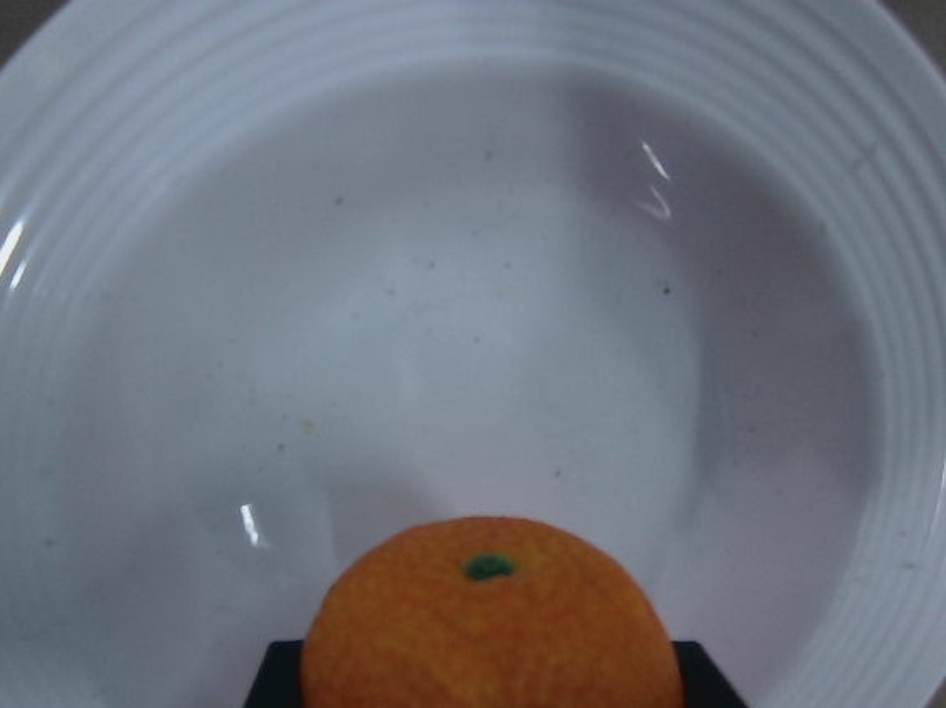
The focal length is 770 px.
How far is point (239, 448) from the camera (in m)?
0.154
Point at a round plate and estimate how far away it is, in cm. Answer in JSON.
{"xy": [266, 286], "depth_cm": 13.8}
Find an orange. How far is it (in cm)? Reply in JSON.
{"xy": [487, 659], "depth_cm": 11.5}
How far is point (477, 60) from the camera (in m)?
0.119
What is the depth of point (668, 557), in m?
0.174
